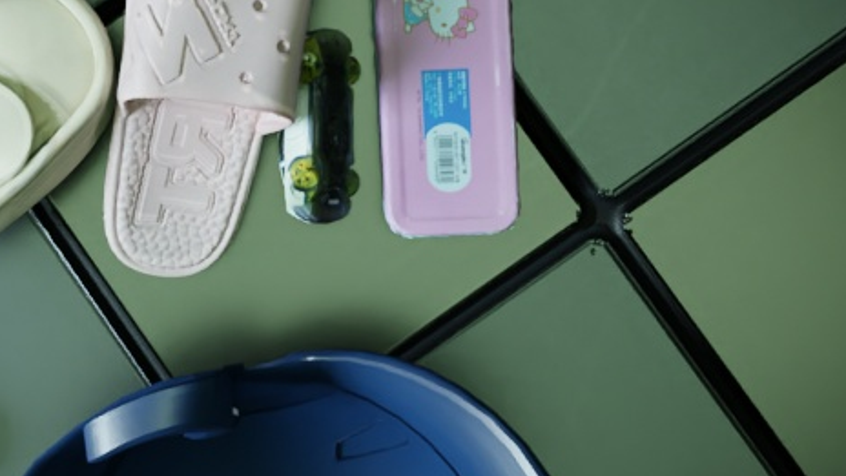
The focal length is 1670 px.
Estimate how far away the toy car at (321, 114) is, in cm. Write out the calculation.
Opposite edges: (321, 28), (317, 223)
True size ≈ 10.5 cm
Size in the image = √((321 - 317)² + (223 - 28)²) = 195 px
Depth = focal length · true size / size in the image = 1670 · 10.5 / 195 = 89.9 cm
